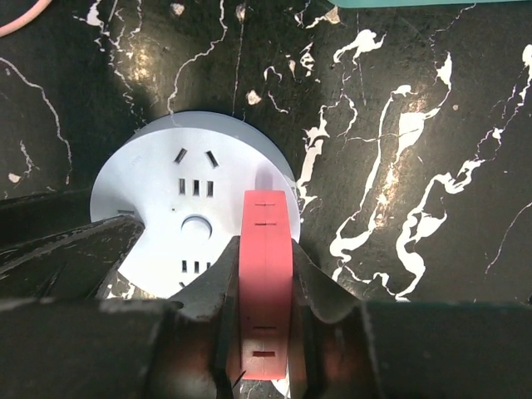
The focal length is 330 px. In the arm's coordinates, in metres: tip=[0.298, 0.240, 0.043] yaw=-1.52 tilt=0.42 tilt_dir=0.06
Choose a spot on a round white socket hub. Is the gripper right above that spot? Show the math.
Round white socket hub: pixel (181, 174)
Spot straight below the gripper: (265, 245)
Error right in the picture ~ -0.036 m
Error up in the picture ~ 0.032 m
Picture right, in the arm's axes = (cos(yaw), sin(yaw)) = (cos(-1.52), sin(-1.52)) = (0.051, -0.999)
Picture up, in the arm's axes = (-sin(yaw), cos(yaw)) = (0.999, 0.051)
Move = error right * picture right + error up * picture up = -0.036 * (0.051, -0.999) + 0.032 * (0.999, 0.051) = (0.030, 0.038) m
Target = tip + move = (0.298, 0.240) + (0.030, 0.038) = (0.328, 0.278) m
Distance to move = sqrt(0.030**2 + 0.038**2) = 0.048 m
Lined up (within 0.02 m)? 0.048 >= 0.02, so no
